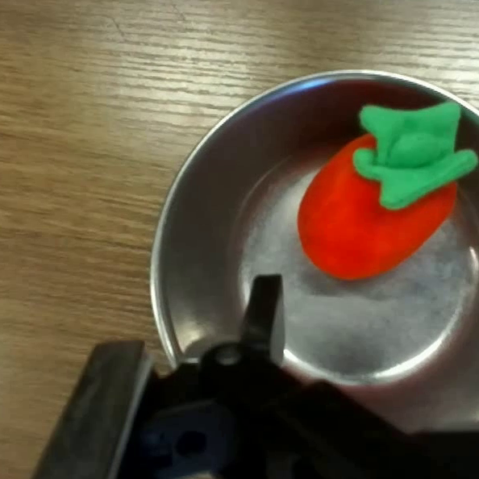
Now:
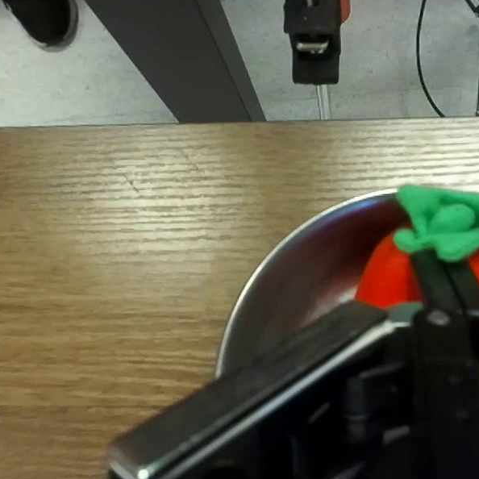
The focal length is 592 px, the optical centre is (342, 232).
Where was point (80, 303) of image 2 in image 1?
[59, 138]
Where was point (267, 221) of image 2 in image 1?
[246, 81]
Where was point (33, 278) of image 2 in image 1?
[17, 108]
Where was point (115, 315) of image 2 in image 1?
[91, 154]
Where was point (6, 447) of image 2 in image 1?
out of view
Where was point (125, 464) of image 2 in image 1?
on the gripper
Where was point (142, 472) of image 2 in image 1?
on the gripper
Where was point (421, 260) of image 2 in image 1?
moved
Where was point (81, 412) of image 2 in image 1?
[53, 240]
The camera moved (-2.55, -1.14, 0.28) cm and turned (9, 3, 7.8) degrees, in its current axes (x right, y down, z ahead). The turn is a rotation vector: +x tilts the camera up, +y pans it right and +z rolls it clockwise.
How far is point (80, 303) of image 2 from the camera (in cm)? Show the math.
Same point in image 1: (59, 138)
Lens distortion: small
Without the rotation = (59, 138) rotated by (-9, -3, -7.8) degrees = (18, 272)
Disparity in x = 18 - 80 = -62 px
Pixels from centre = 18 - 342 = -324 px
Depth = (focal length * move right - pixels from centre * move ahead) / disparity = (592 * (-2.55) - (-324) * 0.28) / (-62) = (-1509.6 - (-90.72)) / (-62) = -1418.88 / (-62) = 22.9 cm
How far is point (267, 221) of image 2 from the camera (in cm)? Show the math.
Same point in image 1: (246, 81)
Lens distortion: small
Without the rotation = (246, 81) rotated by (-9, -3, -7.8) degrees = (204, 192)
Disparity in x = 204 - 267 = -63 px
Pixels from centre = 204 - 342 = -138 px
Depth = (focal length * move right - pixels from centre * move ahead) / disparity = (592 * (-2.55) - (-138) * 0.28) / (-63) = (-1509.6 - (-38.64)) / (-63) = -1470.96 / (-63) = 23.3 cm
